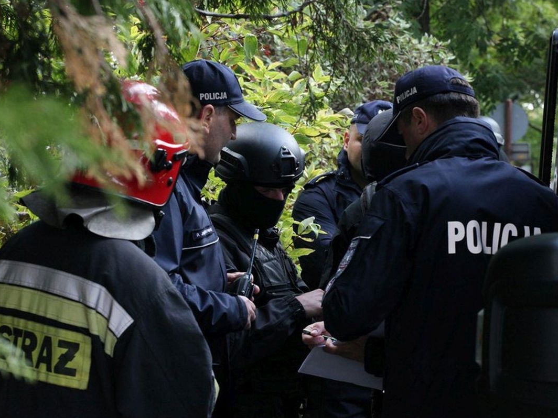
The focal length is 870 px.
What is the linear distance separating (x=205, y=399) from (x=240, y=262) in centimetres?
144

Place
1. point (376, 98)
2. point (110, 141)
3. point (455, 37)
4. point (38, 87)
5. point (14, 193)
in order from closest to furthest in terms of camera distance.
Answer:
point (110, 141) < point (38, 87) < point (14, 193) < point (376, 98) < point (455, 37)

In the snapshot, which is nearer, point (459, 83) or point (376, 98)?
point (459, 83)

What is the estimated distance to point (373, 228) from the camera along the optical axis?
3038mm

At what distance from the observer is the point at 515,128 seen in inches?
529

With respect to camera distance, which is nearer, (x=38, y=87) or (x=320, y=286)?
(x=38, y=87)

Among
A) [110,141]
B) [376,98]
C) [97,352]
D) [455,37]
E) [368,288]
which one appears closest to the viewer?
[110,141]

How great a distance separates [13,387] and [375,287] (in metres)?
1.23

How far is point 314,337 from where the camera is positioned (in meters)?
3.68

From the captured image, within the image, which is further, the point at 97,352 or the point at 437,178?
the point at 437,178

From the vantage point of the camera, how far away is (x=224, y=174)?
13.6 ft

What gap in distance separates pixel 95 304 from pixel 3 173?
0.55 meters

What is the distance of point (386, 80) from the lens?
8616 mm

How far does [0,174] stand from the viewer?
219 centimetres

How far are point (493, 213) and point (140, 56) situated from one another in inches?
63.9

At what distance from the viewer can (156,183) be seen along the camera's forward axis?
2646mm

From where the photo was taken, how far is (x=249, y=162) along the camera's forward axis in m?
4.08

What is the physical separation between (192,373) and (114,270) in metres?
0.39

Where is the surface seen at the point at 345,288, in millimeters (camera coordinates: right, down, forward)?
(234, 278, 3043)

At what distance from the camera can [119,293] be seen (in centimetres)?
247

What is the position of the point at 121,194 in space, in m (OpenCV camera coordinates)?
(-0.45, -0.04, 2.48)

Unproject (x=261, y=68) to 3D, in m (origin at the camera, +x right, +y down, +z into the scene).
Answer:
(-0.10, -0.81, 5.01)

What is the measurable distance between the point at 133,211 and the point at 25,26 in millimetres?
740
